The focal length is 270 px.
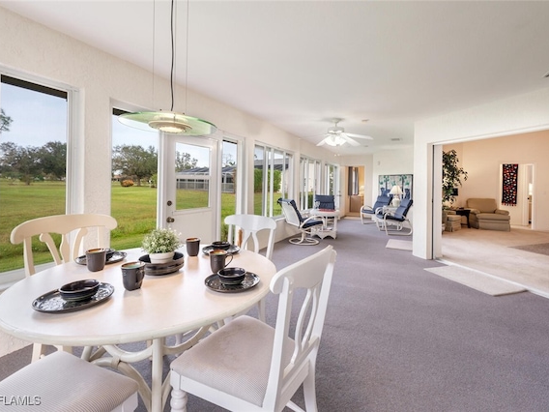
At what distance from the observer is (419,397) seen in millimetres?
1560

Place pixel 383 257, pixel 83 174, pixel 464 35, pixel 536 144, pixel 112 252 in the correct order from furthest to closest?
pixel 536 144
pixel 383 257
pixel 83 174
pixel 464 35
pixel 112 252

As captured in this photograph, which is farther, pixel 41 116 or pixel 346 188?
pixel 346 188

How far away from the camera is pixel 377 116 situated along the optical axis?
463cm

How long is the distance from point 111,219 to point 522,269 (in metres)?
5.39

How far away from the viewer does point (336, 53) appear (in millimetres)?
2451

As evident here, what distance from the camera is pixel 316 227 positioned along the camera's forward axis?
20.9 feet

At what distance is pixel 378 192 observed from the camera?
9.64 m

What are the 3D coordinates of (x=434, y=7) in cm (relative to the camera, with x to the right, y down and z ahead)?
(108, -133, 177)

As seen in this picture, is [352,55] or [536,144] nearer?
[352,55]

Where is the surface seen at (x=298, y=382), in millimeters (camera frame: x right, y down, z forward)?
(106, 773, 1174)

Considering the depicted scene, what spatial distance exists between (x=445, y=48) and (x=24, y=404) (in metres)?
3.35

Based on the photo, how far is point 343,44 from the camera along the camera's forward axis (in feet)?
7.48

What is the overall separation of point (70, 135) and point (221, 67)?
154cm

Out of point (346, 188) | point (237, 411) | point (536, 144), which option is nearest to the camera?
point (237, 411)

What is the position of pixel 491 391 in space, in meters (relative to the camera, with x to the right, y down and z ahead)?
(1.33, 1.14, 1.60)

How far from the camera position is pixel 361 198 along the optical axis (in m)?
11.6

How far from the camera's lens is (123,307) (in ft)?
3.48

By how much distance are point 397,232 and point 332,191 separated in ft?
10.9

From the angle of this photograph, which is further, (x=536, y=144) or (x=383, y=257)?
(x=536, y=144)

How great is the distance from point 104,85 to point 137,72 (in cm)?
43

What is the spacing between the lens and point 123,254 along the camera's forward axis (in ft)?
5.65

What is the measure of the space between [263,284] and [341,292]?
2.14 m
